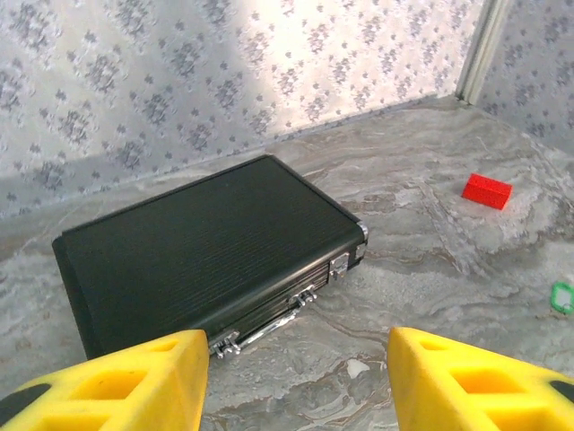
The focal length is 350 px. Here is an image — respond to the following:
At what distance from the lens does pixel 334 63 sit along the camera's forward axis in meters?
0.649

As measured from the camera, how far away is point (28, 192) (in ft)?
1.700

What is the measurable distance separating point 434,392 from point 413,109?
78.7cm

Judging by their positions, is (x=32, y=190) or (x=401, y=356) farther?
(x=32, y=190)

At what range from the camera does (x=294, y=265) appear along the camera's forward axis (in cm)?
35.4

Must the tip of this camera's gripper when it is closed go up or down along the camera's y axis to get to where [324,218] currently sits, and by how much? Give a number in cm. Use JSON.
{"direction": "up", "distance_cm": 3.2}

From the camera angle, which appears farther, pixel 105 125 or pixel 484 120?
pixel 484 120

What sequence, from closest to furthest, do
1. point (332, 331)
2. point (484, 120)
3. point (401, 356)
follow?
point (401, 356) → point (332, 331) → point (484, 120)

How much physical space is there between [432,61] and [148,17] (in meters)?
0.593

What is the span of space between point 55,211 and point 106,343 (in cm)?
31.6

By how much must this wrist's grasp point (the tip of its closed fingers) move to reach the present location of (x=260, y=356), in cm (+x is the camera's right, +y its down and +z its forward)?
(-3.2, 10.6, 26.0)

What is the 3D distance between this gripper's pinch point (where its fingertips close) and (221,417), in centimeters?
26.9

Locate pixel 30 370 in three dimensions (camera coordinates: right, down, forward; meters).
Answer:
(-0.255, 0.151, 0.340)

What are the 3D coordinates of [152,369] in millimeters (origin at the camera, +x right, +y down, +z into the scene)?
(-28, 31, 70)

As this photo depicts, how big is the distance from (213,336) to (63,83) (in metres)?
0.394

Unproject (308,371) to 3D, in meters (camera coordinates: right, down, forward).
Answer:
(0.016, 0.152, 0.343)

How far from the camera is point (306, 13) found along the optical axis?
567 mm

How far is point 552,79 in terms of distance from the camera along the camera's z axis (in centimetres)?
70.5

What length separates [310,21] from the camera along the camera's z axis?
57.9 centimetres

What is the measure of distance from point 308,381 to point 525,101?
77.5cm

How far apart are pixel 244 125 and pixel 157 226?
0.991 ft

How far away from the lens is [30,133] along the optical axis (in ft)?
1.563

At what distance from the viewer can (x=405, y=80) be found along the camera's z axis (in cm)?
76.3

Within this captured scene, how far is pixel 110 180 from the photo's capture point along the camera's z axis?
1.870ft

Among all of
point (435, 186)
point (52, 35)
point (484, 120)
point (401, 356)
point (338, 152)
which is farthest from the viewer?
point (484, 120)

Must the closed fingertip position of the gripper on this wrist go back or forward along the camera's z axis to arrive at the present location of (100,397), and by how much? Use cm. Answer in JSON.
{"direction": "back", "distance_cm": 2.3}

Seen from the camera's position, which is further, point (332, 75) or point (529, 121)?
point (529, 121)
